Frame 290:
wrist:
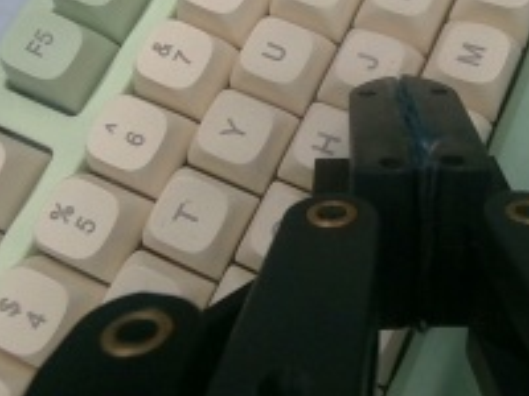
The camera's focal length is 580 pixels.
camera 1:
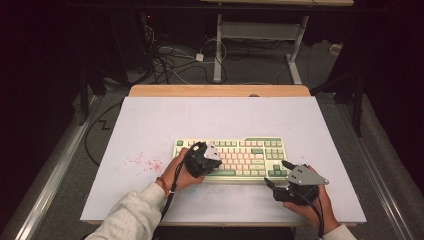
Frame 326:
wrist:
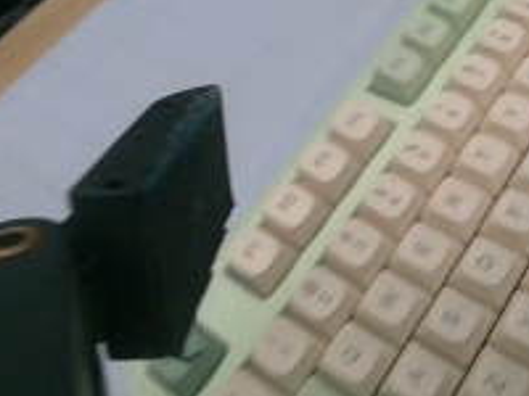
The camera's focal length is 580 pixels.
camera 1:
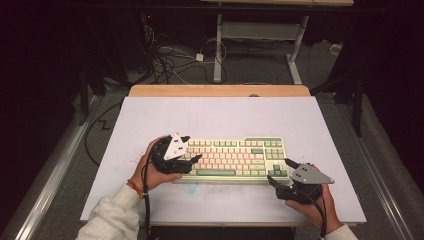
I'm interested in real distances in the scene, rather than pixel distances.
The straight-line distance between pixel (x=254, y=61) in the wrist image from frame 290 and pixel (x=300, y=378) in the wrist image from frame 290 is 3.2 inches.
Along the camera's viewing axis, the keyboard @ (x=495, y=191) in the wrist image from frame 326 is 6.8 inches out.
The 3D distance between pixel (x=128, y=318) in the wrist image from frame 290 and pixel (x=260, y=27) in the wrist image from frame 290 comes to 2.9 inches.
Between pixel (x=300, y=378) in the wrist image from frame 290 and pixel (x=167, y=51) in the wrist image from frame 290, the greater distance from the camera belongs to pixel (x=167, y=51) in the wrist image from frame 290.
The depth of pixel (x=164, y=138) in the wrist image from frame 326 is 3.7 inches.
